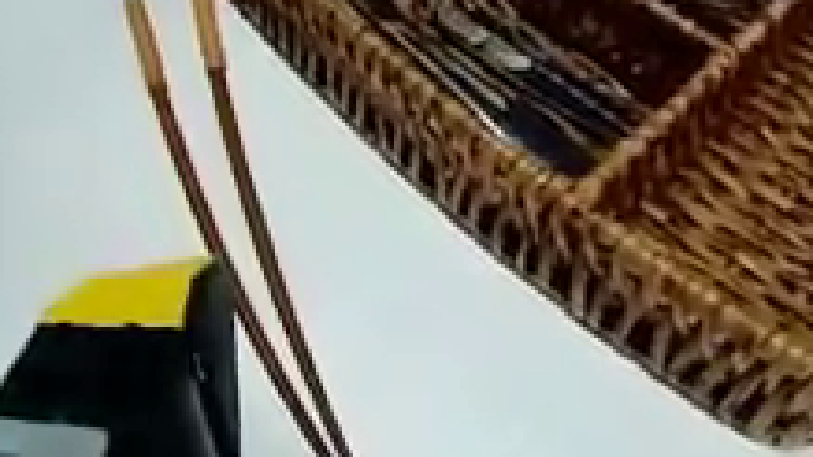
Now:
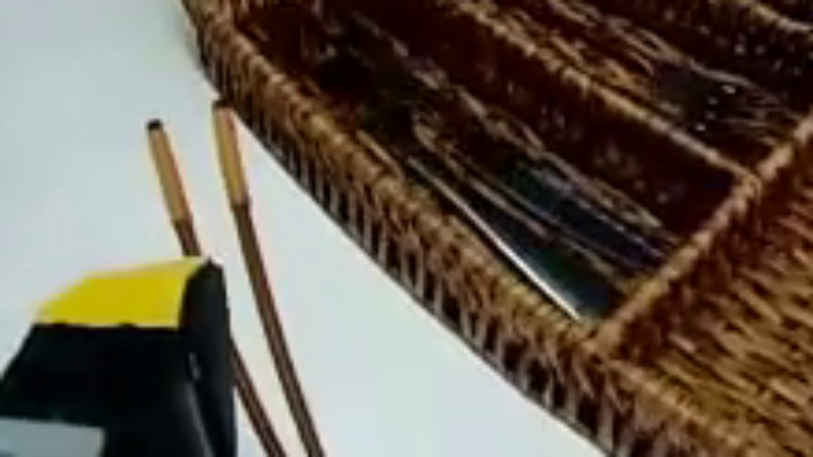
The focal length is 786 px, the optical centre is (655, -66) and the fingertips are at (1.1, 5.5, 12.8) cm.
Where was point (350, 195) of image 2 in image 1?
[328, 57]
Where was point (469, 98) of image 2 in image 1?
out of view
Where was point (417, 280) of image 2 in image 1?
[394, 145]
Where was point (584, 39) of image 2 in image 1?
out of view
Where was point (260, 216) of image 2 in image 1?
[236, 81]
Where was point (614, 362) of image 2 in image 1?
[593, 215]
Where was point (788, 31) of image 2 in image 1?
out of view
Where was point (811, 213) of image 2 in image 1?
[778, 95]
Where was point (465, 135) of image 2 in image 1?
[442, 4]
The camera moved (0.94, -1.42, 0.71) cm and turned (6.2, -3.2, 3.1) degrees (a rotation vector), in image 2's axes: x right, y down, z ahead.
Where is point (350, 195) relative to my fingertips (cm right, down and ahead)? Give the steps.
Same point in image 1: (328, 57)
Lens distortion: too large to triangulate
Depth ≈ 24.0 cm
Right of the camera ≈ -10.3 cm
Down from the camera ≈ 8.8 cm
Offset = (right, down, depth) - fingertips = (-10.3, 8.8, 24.0) - (1.1, 5.5, 12.8) = (-11.4, 3.3, 11.2) cm
Between the fingers? no
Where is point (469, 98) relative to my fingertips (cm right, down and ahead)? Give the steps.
Same point in image 1: out of view, so can't triangulate
Depth ≈ 31.8 cm
Right of the camera ≈ -7.8 cm
Down from the camera ≈ 6.9 cm
Offset = (right, down, depth) - fingertips = (-7.8, 6.9, 31.8) - (1.1, 5.5, 12.8) = (-8.9, 1.4, 19.0) cm
Between the fingers? no
